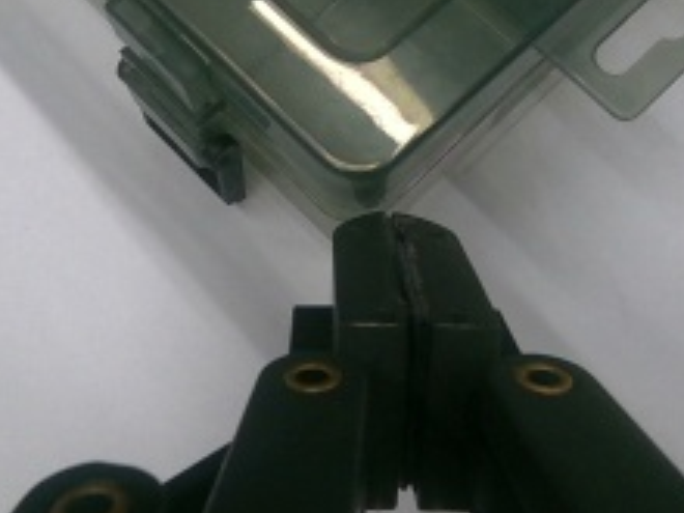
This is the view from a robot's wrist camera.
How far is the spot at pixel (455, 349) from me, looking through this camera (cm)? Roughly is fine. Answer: 8 cm
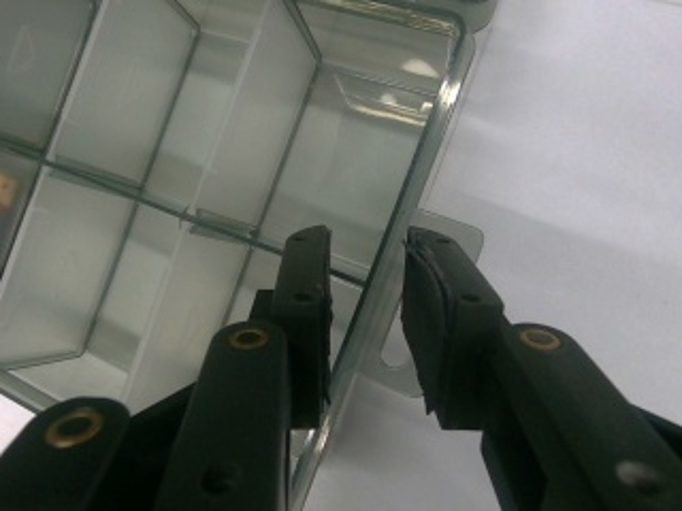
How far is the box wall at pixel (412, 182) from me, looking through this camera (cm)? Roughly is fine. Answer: 9 cm
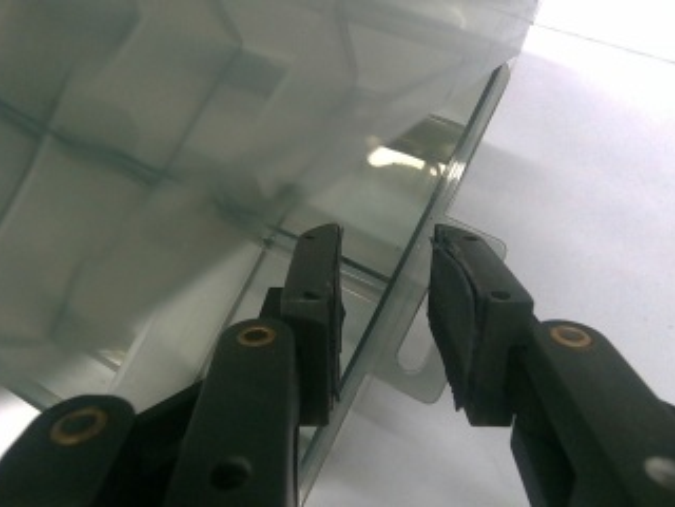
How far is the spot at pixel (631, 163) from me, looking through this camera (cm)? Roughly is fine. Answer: 14 cm
